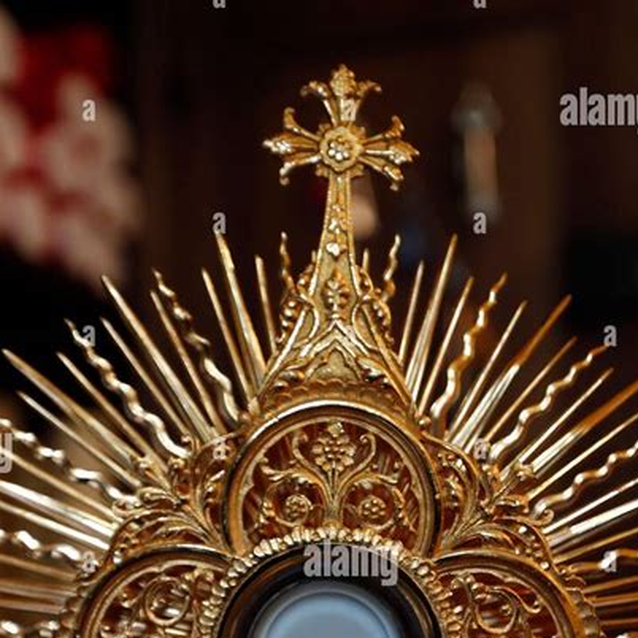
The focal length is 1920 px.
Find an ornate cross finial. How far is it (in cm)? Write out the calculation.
Pixel: (335, 276)
Endpoints: (335, 391), (345, 67)
Span in pixels = √((345 - 335)² + (391 - 67)²) = 324 px
True span ≈ 14.5 cm
Depth = focal length × true span / span in pixels = 1920 × 14.5 / 324 = 85.9 cm
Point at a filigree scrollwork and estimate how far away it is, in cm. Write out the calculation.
Pixel: (332, 478)
Endpoints: (232, 478), (432, 481)
Span in pixels = √((432 - 232)² + (481 - 478)²) = 200 px
True span ≈ 9.0 cm
Depth = focal length × true span / span in pixels = 1920 × 9.0 / 200 = 86.4 cm
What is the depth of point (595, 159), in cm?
105.2
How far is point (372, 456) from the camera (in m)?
0.859
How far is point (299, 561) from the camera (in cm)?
85.6
